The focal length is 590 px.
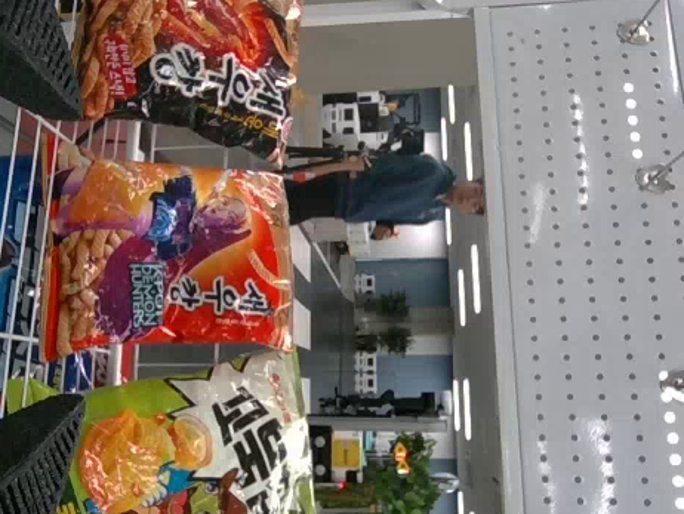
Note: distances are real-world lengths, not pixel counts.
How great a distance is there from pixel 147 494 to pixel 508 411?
0.291m

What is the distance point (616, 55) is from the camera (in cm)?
55.3

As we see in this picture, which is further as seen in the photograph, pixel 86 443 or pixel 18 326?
pixel 18 326

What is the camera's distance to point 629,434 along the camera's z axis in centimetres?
47.9

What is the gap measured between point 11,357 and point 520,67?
522mm

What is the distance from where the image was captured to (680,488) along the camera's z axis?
1.537 feet

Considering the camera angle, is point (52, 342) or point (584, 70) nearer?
point (52, 342)

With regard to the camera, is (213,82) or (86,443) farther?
(213,82)

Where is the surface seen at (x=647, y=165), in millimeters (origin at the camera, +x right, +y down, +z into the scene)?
(269, -81, 525)

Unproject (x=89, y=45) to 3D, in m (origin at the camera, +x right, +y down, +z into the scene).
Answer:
(-0.204, -0.172, 0.459)

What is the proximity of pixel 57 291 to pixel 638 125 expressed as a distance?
514 mm

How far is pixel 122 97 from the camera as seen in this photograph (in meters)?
0.467

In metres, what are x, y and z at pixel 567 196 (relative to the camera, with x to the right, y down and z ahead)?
(0.199, -0.054, 0.525)

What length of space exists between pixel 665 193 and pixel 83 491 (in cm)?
52.2

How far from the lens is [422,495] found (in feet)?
22.086

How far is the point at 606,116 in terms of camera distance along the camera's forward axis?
0.539 meters

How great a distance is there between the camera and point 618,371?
0.490m

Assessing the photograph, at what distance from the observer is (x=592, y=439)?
48.1cm

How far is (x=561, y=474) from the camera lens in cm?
47.7

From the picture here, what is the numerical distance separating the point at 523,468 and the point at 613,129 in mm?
308

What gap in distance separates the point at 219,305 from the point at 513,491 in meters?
0.282
